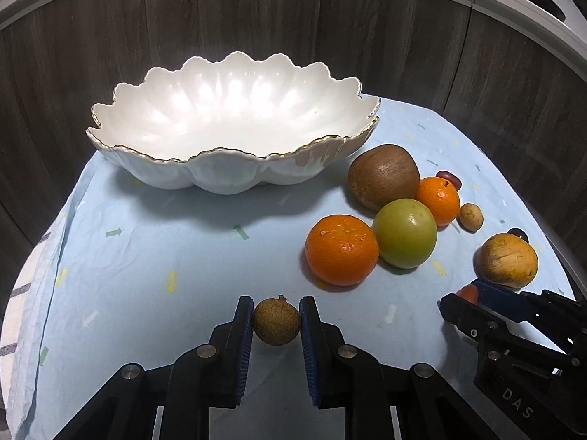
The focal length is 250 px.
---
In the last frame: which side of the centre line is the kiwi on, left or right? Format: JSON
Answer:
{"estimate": "right"}
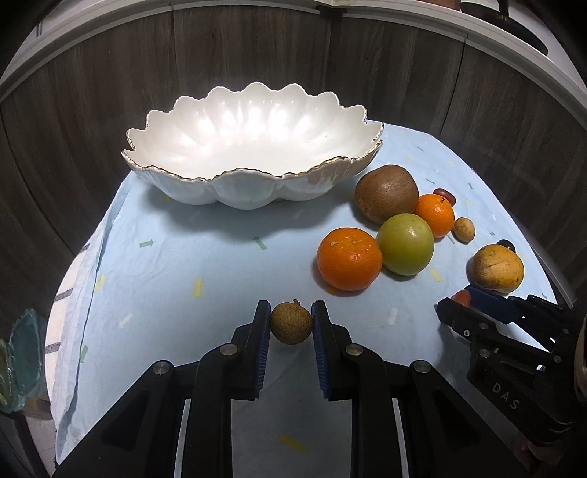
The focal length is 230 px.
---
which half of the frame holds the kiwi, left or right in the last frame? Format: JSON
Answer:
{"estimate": "right"}
